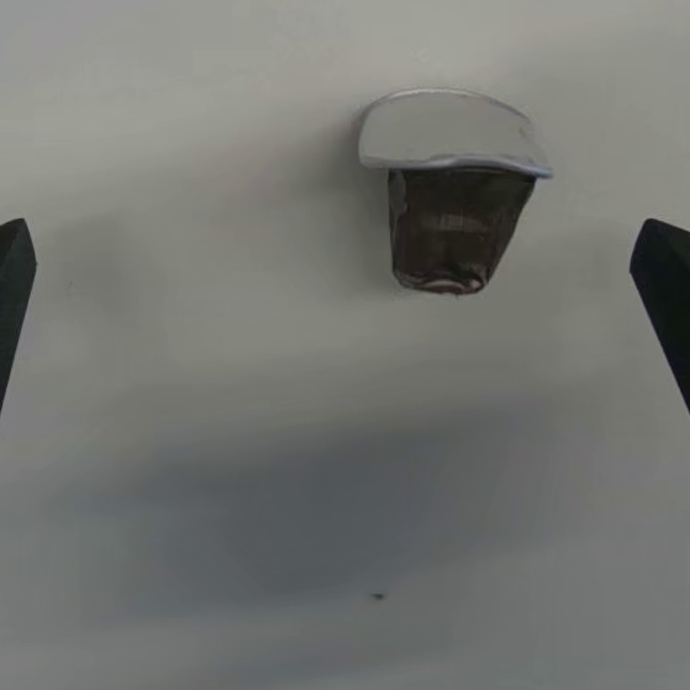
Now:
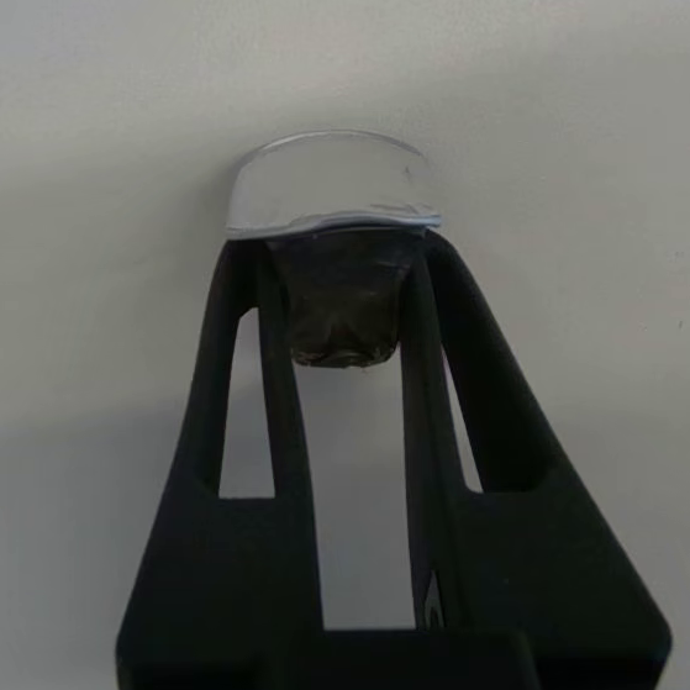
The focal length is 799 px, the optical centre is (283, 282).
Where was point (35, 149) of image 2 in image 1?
[88, 72]
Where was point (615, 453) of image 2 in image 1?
[614, 343]
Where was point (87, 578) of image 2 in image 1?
[136, 467]
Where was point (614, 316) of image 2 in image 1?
[611, 216]
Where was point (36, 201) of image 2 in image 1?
[89, 120]
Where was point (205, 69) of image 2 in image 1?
out of view
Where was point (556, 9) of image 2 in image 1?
out of view
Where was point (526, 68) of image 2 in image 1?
out of view
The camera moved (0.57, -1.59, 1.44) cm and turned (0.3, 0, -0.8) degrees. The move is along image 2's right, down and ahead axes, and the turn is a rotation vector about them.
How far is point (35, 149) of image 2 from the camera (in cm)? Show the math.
Match in image 1: (88, 72)
Lens distortion: small
Corrected for the turn = (88, 72) rotated by (-0.3, 0, 0.8) degrees = (91, 74)
Shift in y = 74 − 149 = -75 px
Pixels from centre = 74 − 282 = -208 px
Depth = (focal length × move down − pixels from centre × move ahead) / shift = (799 × (-1.59) − (-208) × 1.44) / (-75) = (-1270.41 − (-299.52)) / (-75) = -970.89 / (-75) = 12.9 cm
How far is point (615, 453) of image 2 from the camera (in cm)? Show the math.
Match in image 1: (614, 343)
Lens distortion: small
Corrected for the turn = (614, 343) rotated by (-0.3, 0, 0.8) degrees = (613, 352)
Shift in y = 352 − 453 = -101 px
Pixels from centre = 352 − 282 = 70 px
Depth = (focal length × move down − pixels from centre × move ahead) / shift = (799 × (-1.59) − 70 × 1.44) / (-101) = (-1270.41 − 100.8) / (-101) = -1371.21 / (-101) = 13.6 cm
